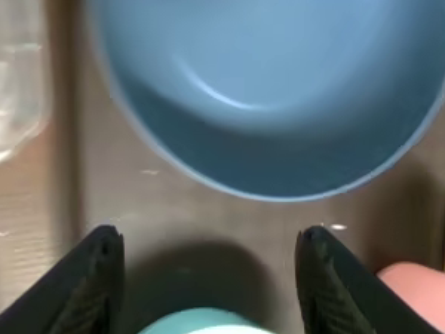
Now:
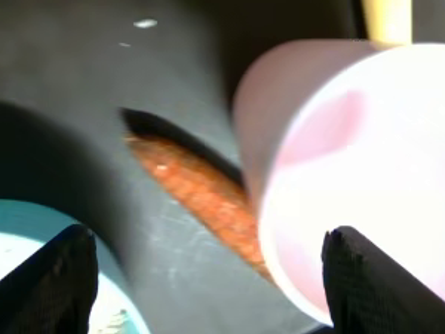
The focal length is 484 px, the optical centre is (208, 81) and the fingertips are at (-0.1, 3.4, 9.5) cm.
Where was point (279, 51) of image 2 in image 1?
[401, 267]
